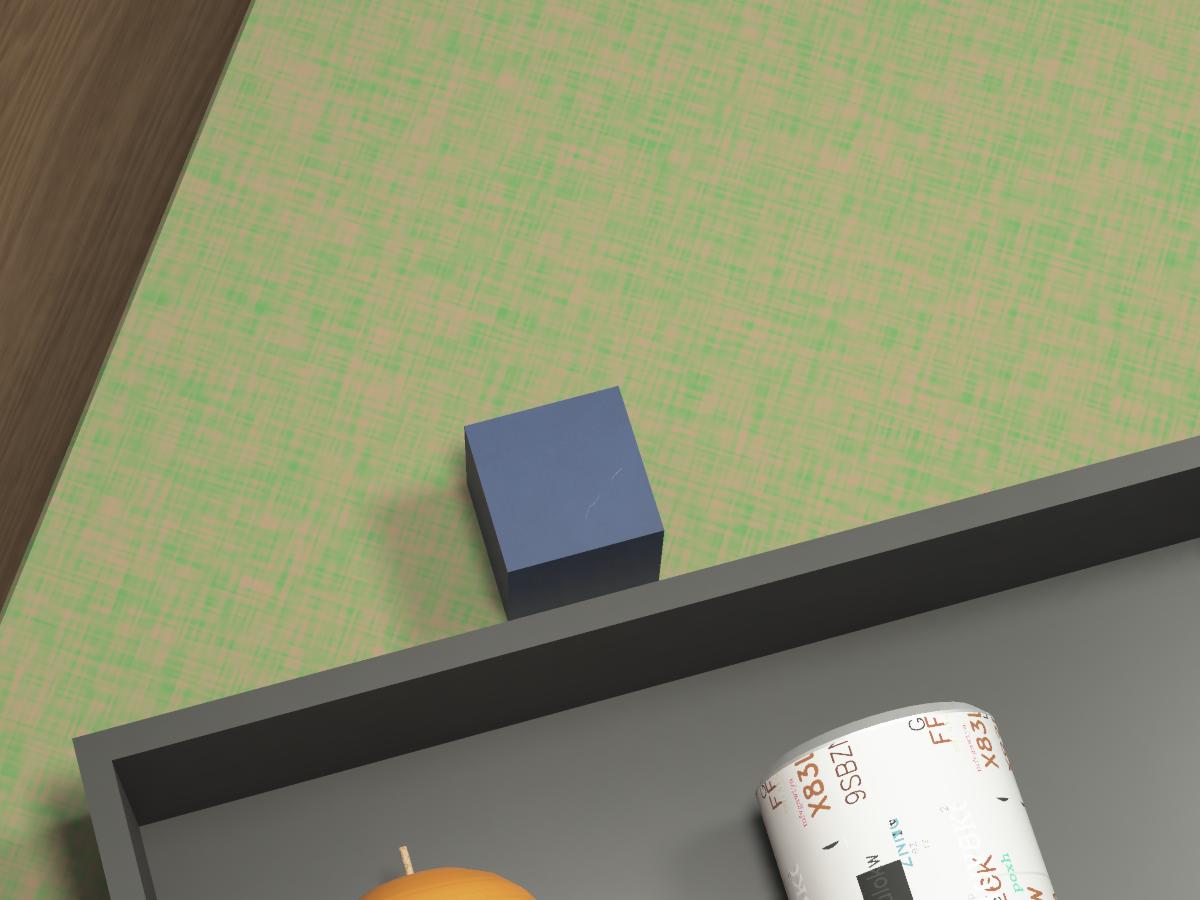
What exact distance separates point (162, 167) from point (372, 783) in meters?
0.805

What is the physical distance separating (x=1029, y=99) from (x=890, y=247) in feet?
0.240

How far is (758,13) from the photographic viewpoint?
112.5 centimetres

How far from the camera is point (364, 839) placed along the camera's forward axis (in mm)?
1015

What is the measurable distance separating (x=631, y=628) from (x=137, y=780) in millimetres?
150

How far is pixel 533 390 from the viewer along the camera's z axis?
107.3cm

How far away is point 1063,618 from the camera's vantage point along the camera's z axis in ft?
3.430

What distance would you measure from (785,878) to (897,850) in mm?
44

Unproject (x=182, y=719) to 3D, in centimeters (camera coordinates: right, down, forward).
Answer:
(-11.9, 7.7, 95.3)

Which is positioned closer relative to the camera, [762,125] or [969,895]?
[969,895]

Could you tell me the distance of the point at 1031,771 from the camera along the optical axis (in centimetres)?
102.7

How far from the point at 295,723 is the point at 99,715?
93 mm

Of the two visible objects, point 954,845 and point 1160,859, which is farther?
point 1160,859

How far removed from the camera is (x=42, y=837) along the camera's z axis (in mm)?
1016

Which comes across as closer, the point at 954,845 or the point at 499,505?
the point at 954,845

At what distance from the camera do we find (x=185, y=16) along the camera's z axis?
5.914 ft

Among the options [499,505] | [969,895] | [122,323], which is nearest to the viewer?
[969,895]

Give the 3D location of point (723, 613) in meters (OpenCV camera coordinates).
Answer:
(0.036, 0.048, 0.986)

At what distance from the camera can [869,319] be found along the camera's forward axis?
1.085 m

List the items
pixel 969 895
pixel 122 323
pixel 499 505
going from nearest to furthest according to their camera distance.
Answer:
1. pixel 969 895
2. pixel 499 505
3. pixel 122 323

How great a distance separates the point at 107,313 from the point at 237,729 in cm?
81.1

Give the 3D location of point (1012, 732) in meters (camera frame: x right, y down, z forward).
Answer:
(0.127, 0.087, 1.031)

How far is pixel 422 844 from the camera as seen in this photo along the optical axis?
101.5cm
